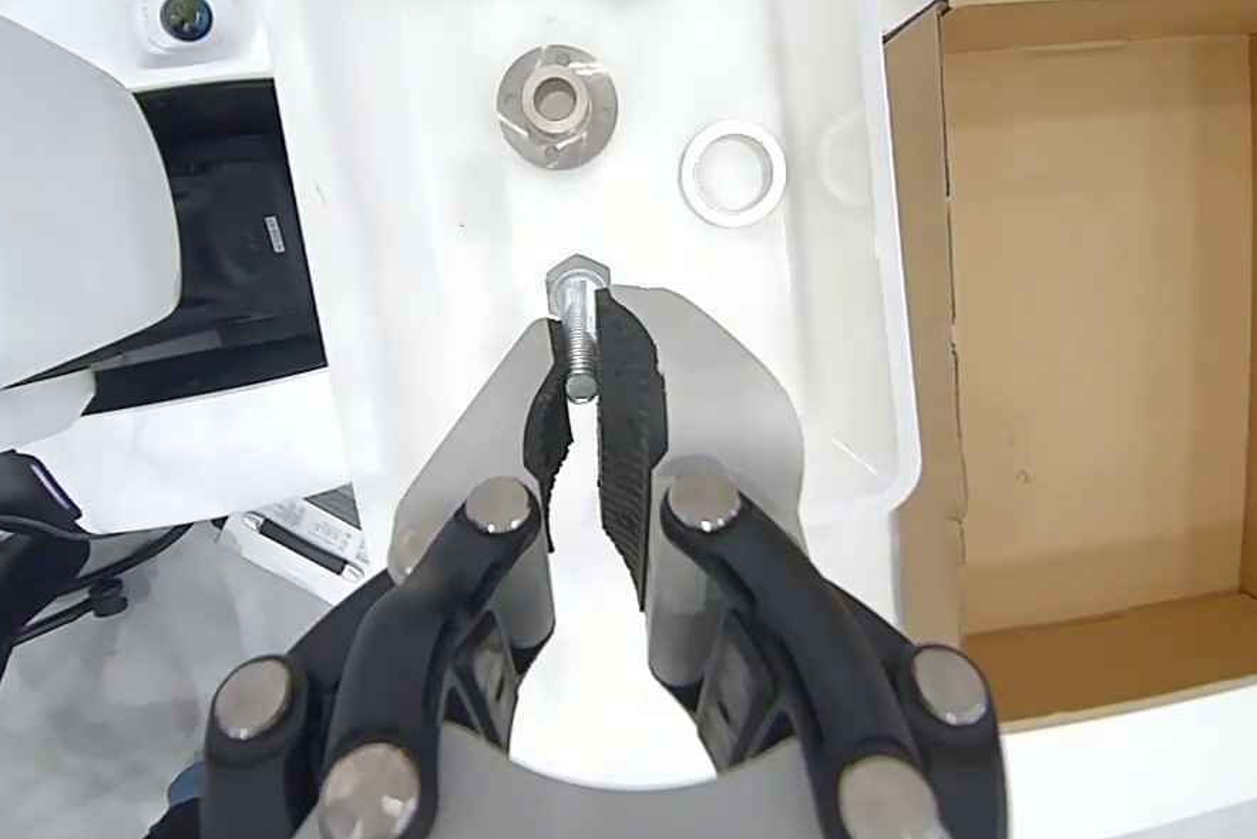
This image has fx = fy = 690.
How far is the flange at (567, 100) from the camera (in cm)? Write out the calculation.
True size ~ 5.4 cm
Edge pixels: (508, 140), (607, 74)
Size in pixels = sqrt((607 - 508)**2 + (140 - 74)**2) = 119 px
Distance from the camera = focal length * true size / size in pixels = 690 * 5.4 / 119 = 31.3 cm
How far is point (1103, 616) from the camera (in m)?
0.36
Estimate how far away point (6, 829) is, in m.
1.15
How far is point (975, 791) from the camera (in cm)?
6.3
